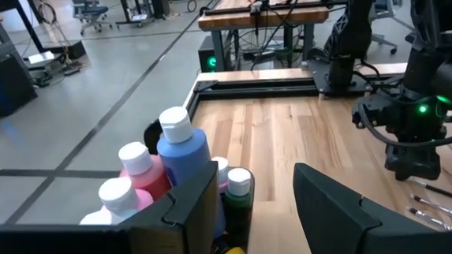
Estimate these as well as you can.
If the gripper travels 300 mm the way it's pointing, do its fingertips stop short of the point level with the blue bottle at (181,144)? no
Relative to the gripper, is the blue bottle at (181,144) positioned on the left or the right in this image? left
